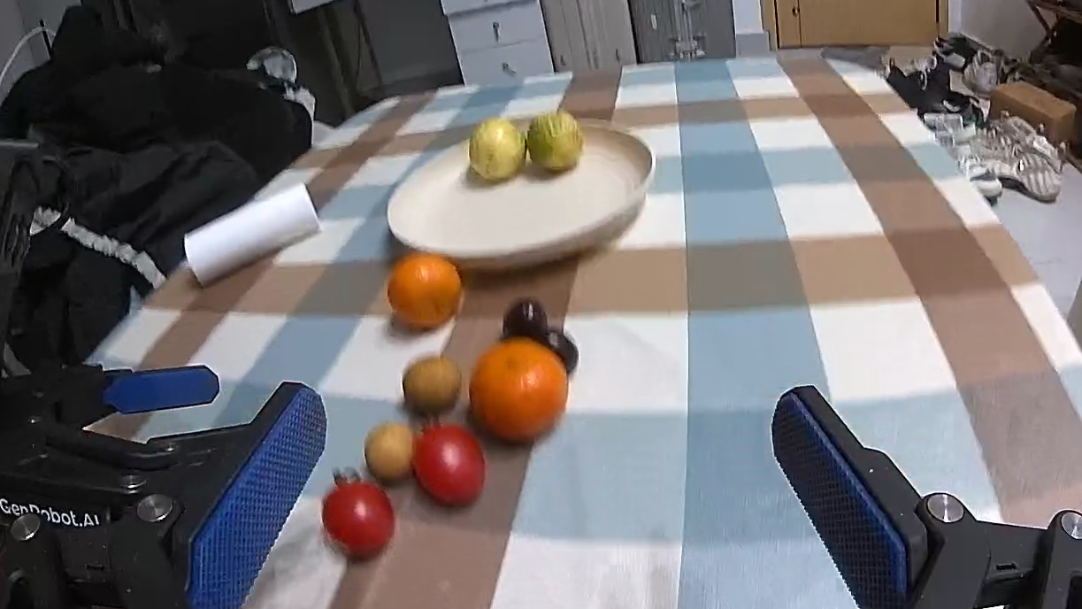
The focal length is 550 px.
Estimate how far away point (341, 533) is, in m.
0.18
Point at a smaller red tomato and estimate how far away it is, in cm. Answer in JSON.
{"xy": [447, 458], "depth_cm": 20.0}
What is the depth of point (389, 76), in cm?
237.7
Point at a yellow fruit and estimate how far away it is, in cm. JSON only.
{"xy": [496, 143], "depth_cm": 42.0}
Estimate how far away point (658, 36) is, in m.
1.73
